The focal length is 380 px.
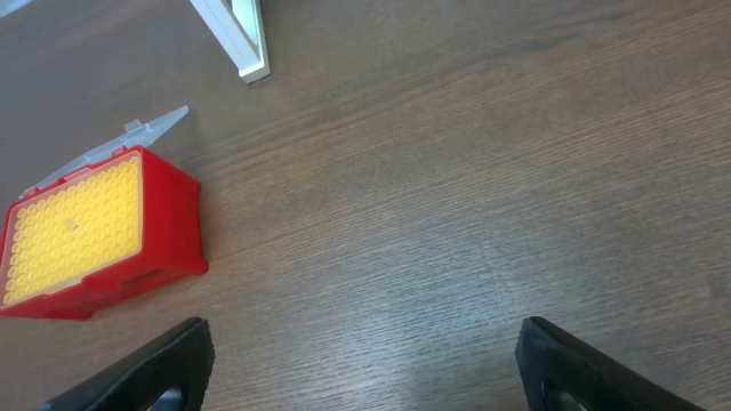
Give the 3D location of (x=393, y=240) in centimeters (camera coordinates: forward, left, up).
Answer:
(24.4, -2.0, -2.1)

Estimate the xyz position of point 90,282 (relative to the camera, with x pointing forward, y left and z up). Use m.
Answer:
(0.238, 0.175, -0.048)

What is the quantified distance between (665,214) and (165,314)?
0.328 meters

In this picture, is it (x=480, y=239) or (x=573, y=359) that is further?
(x=480, y=239)

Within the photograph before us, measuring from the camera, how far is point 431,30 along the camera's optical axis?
0.977 feet

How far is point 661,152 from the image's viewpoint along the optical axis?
21.6cm

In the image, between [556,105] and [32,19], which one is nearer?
[556,105]

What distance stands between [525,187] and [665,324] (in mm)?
99

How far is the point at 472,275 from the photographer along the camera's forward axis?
222mm

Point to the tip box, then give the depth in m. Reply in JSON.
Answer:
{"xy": [93, 233], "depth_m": 0.246}

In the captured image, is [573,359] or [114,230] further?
[114,230]

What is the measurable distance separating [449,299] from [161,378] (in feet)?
0.567

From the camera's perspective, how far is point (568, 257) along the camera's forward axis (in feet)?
0.691

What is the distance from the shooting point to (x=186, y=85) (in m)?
0.360

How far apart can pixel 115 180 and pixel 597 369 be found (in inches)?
11.41

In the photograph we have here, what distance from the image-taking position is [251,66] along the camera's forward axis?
32.5 centimetres

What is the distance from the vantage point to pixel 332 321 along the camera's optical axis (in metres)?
0.237

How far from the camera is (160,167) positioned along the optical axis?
10.58 inches
